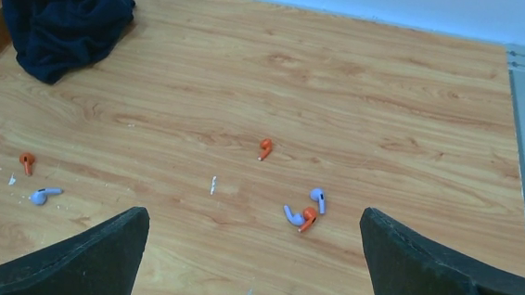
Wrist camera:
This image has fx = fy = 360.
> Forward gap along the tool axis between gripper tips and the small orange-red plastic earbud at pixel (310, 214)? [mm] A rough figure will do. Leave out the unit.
149
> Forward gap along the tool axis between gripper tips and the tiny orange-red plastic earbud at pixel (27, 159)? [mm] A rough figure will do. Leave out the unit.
228
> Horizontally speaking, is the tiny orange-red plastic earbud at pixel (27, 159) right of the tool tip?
No.
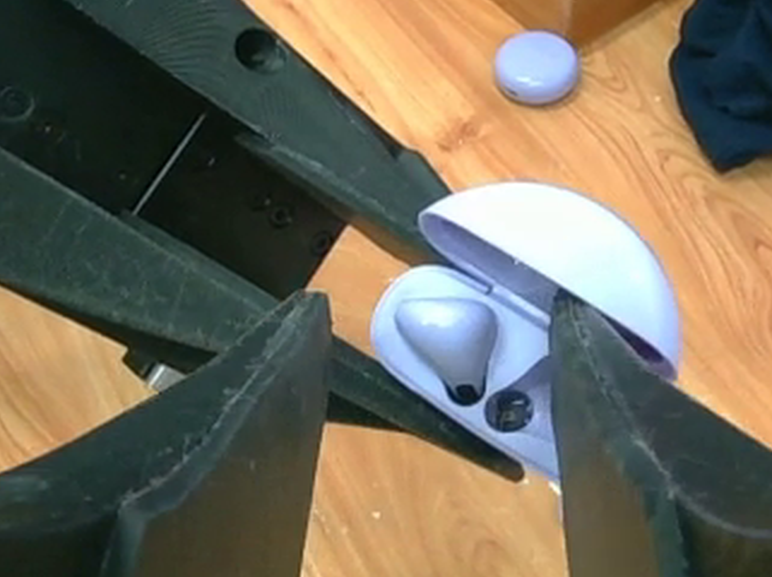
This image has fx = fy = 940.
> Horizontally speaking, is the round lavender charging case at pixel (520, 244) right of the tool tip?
Yes.
